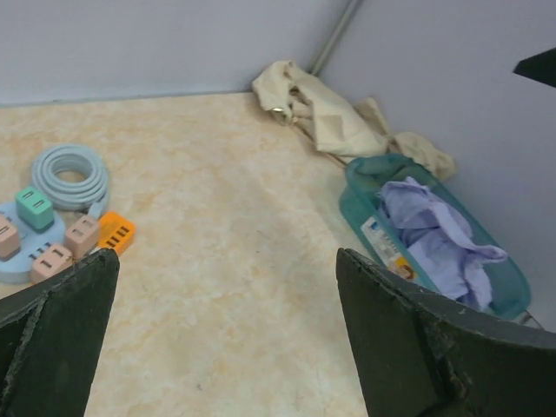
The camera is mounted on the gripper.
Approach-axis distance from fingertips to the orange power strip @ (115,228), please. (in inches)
9.1in
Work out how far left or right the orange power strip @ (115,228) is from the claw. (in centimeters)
left: 15.2cm
